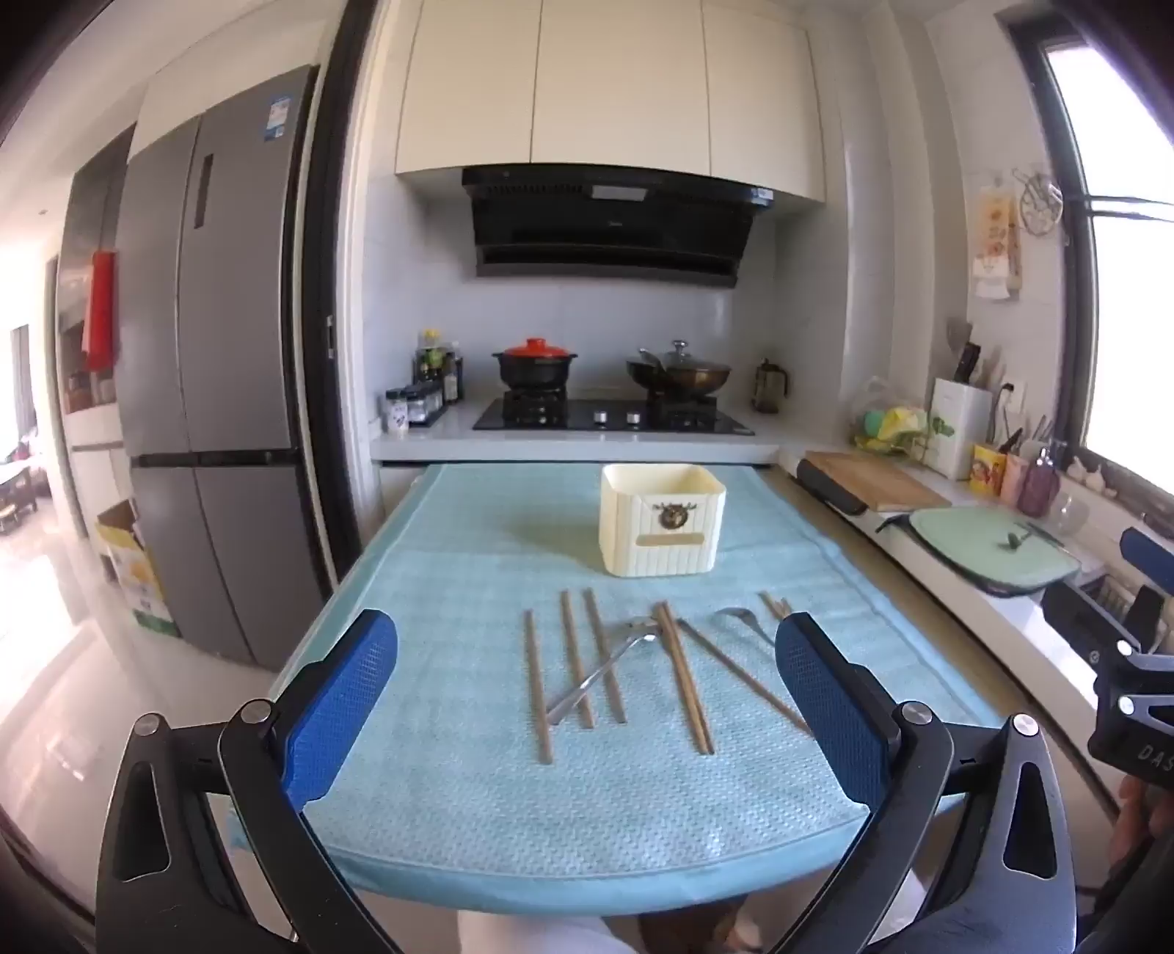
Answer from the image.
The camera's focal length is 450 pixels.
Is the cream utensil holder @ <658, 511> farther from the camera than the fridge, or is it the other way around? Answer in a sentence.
Comparing the fridge and the cream utensil holder @ <658, 511>, the more distant object is the fridge.
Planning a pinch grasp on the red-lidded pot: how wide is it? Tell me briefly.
The red-lidded pot is roughly 20.0 cm across.
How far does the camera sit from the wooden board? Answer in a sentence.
The photo places the wooden board at a depth of 79.8 cm.
